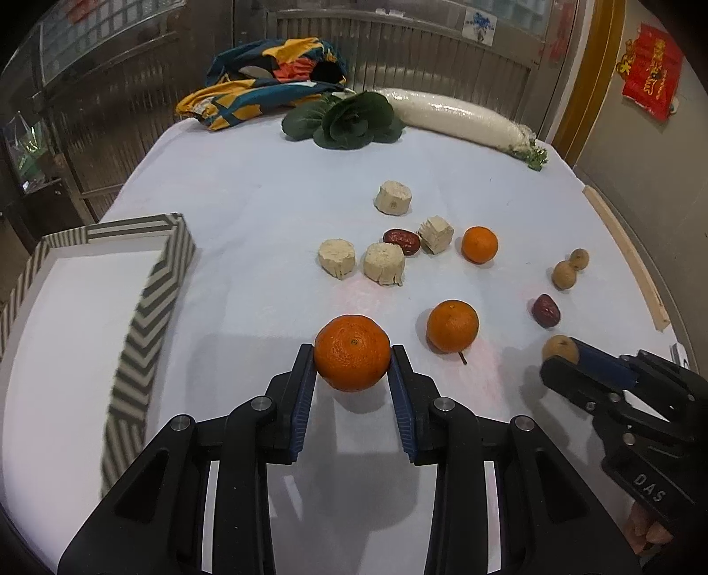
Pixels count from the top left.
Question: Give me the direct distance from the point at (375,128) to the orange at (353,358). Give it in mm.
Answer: 351

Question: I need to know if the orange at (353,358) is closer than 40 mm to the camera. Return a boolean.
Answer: false

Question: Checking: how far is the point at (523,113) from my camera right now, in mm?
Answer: 498

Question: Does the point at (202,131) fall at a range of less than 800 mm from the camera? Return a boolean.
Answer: true

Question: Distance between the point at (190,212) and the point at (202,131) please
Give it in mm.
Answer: 255

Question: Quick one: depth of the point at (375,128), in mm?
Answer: 341

